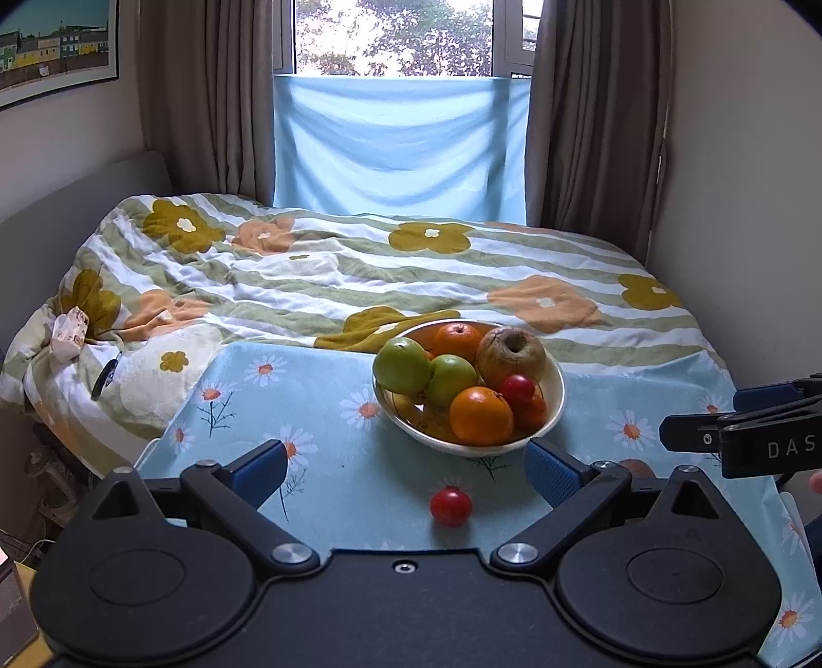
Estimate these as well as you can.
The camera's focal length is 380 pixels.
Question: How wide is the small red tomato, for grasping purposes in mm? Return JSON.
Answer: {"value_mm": 33}

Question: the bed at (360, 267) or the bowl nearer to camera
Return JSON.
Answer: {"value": "bowl"}

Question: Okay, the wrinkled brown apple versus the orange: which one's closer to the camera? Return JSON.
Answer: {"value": "orange"}

